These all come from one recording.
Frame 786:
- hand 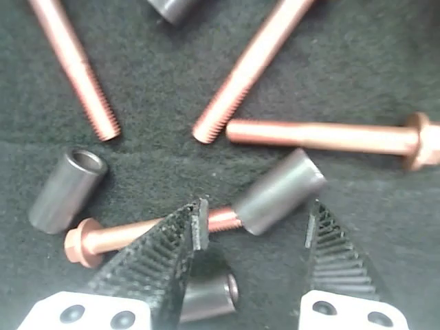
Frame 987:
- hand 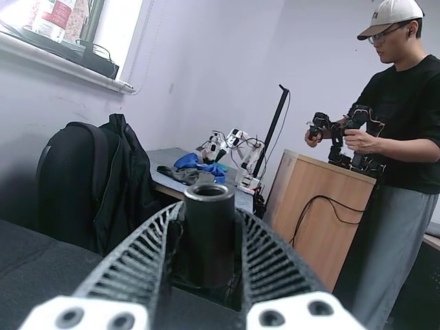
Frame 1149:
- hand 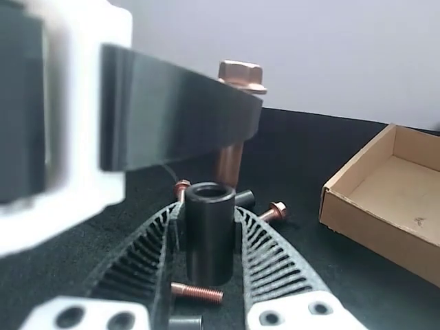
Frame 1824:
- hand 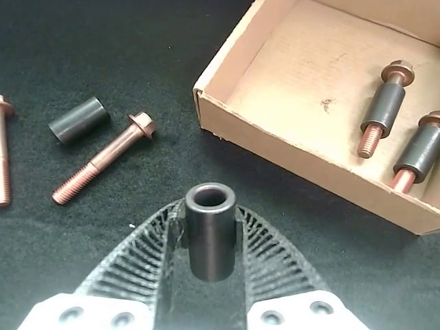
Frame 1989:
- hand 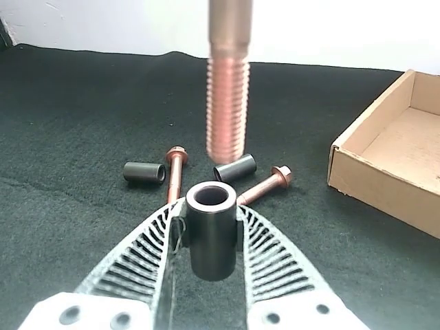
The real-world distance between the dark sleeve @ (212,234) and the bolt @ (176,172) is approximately 169 millimeters.
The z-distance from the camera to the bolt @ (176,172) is 275 millimeters.
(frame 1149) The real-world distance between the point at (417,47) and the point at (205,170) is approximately 289 millimeters.
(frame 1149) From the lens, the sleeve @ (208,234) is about 117 millimeters away.
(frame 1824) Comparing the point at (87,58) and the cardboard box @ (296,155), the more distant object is the point at (87,58).
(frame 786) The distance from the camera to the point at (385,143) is 113 millimeters.
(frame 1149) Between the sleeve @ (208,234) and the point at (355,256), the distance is 184 millimeters.
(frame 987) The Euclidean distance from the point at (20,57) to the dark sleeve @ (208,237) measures 763 millimeters.
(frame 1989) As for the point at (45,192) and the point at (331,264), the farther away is the point at (45,192).
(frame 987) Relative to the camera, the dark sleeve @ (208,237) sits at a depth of 118 millimeters.
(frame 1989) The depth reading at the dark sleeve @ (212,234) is 111 millimeters.
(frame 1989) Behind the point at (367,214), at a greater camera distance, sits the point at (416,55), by 137 millimeters.
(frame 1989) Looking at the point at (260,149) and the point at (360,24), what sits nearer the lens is the point at (260,149).
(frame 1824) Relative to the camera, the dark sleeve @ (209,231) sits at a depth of 113 millimeters.
